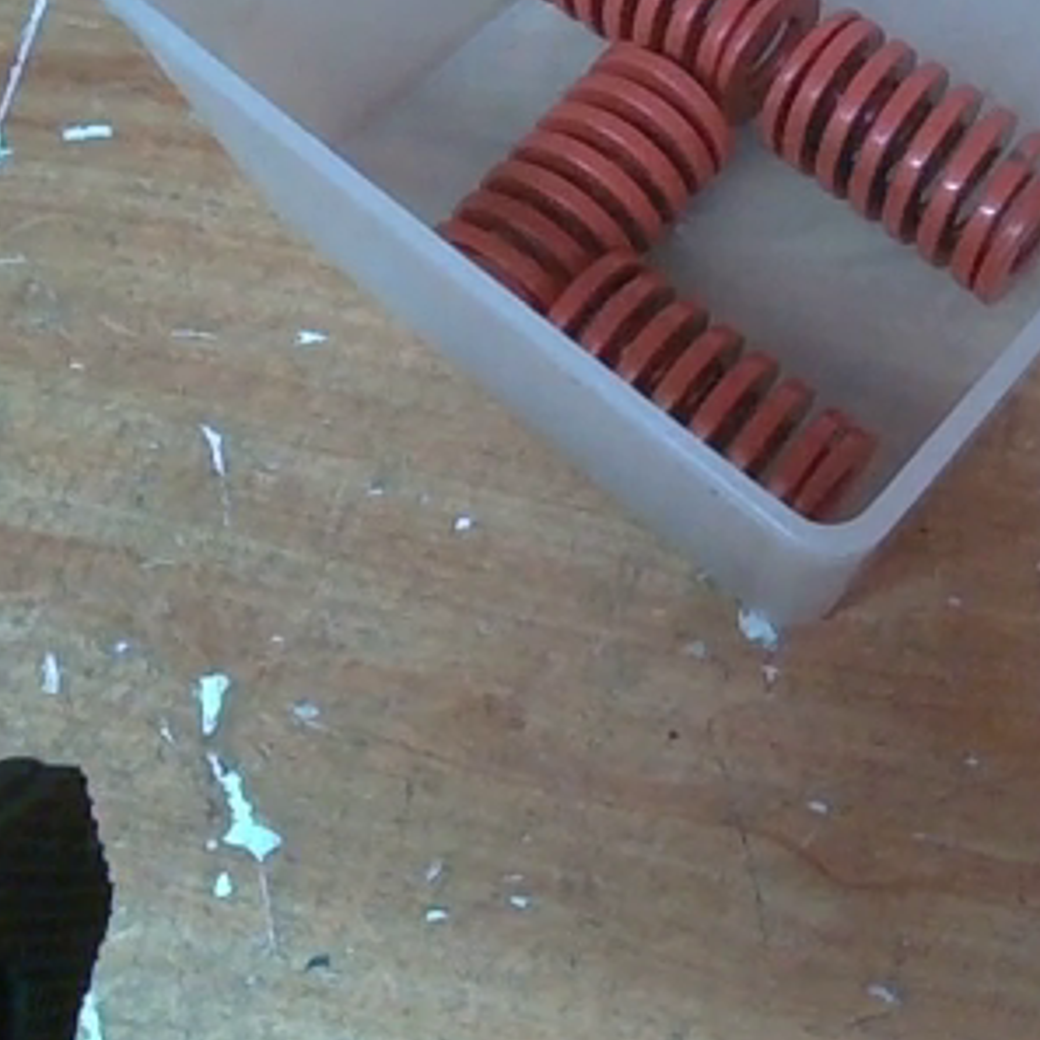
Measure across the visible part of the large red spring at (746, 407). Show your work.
Real size ≈ 5.4 cm
Endpoints: (580, 281), (853, 488)
Size in pixels = √((853 - 580)² + (488 - 281)²) = 343 px
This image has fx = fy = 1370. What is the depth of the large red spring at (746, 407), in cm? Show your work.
Depth = focal length × real size / size in pixels = 1370 × 5.4 / 343 = 21.6 cm
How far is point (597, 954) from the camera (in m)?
0.201
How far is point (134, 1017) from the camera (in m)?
0.198
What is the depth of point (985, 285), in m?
0.232
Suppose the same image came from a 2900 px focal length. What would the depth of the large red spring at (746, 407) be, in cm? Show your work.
Depth = focal length × real size / size in pixels = 2900 × 5.4 / 343 = 45.7 cm
